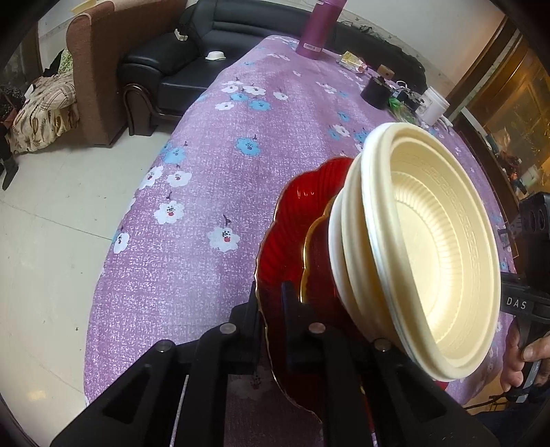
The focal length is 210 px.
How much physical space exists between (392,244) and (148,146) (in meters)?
1.368

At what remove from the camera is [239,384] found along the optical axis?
9.8 centimetres

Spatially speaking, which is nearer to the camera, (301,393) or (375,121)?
(301,393)

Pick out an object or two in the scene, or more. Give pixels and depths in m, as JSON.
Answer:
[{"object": "purple floral tablecloth", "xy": [213, 178], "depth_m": 0.155}, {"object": "large red scalloped plate", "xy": [295, 219], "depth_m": 0.120}]

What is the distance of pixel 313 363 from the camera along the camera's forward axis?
6.4cm

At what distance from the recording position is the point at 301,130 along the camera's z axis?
20.9 cm

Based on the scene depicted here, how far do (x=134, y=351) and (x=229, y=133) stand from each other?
0.190m

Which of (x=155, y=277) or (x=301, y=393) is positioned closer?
(x=301, y=393)

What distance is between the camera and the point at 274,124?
20.3 cm

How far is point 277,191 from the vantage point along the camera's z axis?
169mm

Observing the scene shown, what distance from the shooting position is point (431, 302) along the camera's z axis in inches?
5.01

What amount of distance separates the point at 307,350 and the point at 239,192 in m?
0.122

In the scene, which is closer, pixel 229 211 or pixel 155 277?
pixel 155 277

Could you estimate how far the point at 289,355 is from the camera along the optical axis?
6.8 cm

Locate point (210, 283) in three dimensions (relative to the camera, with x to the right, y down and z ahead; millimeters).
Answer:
(-39, 32, 123)

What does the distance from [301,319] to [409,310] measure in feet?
0.146

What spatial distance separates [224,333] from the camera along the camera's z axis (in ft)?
0.242

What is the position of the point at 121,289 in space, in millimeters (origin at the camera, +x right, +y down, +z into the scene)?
(-95, 36, 103)
